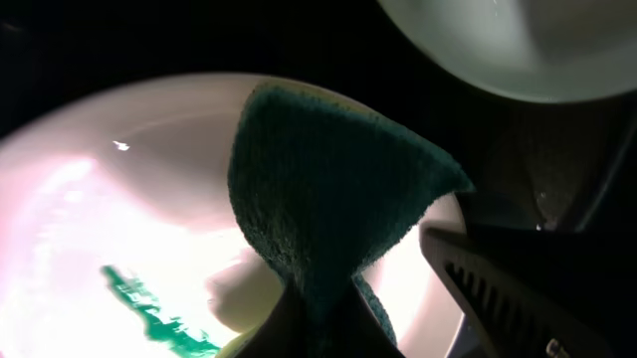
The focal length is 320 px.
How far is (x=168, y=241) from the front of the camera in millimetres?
121

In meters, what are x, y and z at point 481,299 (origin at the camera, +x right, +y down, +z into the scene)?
(0.060, 0.045, 0.120)

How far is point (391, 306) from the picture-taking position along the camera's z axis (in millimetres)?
161

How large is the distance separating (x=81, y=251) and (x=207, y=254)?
4.3 cm

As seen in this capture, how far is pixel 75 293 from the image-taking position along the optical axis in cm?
11.8

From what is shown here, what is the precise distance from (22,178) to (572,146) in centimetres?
21.9

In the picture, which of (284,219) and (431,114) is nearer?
(284,219)

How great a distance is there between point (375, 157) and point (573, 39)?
0.109m

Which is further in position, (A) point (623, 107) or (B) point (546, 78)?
(A) point (623, 107)

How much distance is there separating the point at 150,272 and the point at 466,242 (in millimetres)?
119

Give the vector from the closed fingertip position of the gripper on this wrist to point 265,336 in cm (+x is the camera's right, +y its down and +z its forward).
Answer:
(-1.0, -0.4, -3.5)

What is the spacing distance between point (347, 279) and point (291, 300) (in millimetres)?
16

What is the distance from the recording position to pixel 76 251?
0.112 meters

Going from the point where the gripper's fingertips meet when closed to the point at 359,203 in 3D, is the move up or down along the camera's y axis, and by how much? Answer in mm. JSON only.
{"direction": "up", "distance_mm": 28}

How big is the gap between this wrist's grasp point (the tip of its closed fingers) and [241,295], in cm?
5.5

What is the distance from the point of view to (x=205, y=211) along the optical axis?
120 millimetres

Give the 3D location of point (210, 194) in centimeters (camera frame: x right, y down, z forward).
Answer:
(-4.0, 0.5, 11.8)

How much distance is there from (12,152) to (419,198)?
0.395 feet

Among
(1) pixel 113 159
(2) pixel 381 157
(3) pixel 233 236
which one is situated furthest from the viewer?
(3) pixel 233 236

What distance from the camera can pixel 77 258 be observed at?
0.113 meters

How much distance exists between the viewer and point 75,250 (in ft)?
0.368

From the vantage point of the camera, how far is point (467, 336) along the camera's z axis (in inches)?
6.92

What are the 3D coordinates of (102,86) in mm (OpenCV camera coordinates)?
(-66, -28, 96)

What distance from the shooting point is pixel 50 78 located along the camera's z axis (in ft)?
0.302

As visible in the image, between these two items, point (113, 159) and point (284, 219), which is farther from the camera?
point (113, 159)

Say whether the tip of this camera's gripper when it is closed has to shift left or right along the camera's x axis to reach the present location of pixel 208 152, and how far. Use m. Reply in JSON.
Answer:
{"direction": "left", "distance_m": 0.038}

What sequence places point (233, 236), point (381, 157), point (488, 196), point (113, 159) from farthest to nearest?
point (488, 196), point (233, 236), point (113, 159), point (381, 157)
